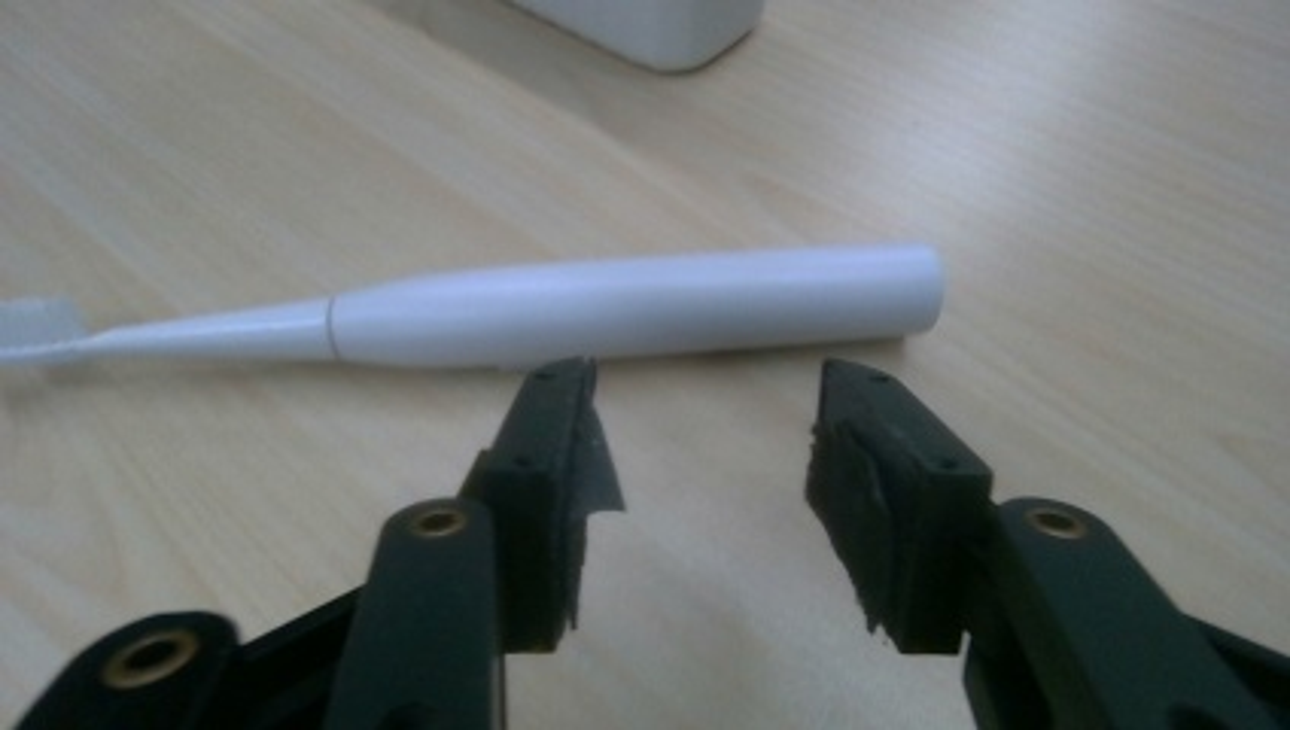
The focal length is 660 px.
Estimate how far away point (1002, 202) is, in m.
0.22
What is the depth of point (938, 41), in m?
0.27
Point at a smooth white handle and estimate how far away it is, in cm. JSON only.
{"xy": [731, 299], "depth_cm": 16.4}
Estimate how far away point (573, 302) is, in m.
0.16
